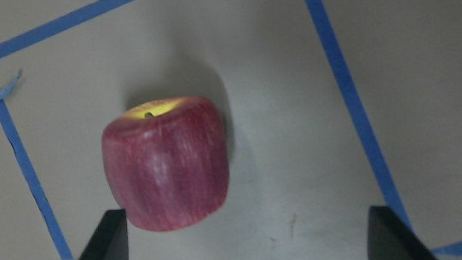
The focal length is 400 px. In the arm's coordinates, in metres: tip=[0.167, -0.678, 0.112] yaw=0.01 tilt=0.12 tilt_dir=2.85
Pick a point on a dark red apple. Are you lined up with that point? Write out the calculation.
Dark red apple: pixel (164, 149)
Going straight down, the gripper lands at: (253, 145)
Error right in the image ≈ -0.046 m
Error up in the image ≈ 0.014 m
Image right, in the arm's axes = (cos(yaw), sin(yaw)) = (cos(0.01), sin(0.01)) = (1.000, 0.010)
Image up, in the arm's axes = (-sin(yaw), cos(yaw)) = (-0.010, 1.000)
Move = error right × image right + error up × image up = -0.046 × (1.000, 0.010) + 0.014 × (-0.010, 1.000) = (-0.046, 0.014) m
New position = tip + move = (0.167, -0.678) + (-0.046, 0.014) = (0.121, -0.664) m
Length of the move = √((-0.046)² + 0.014²) = 0.048 m
Lined up (within 0.02 m)? 0.048 ≥ 0.02, so no
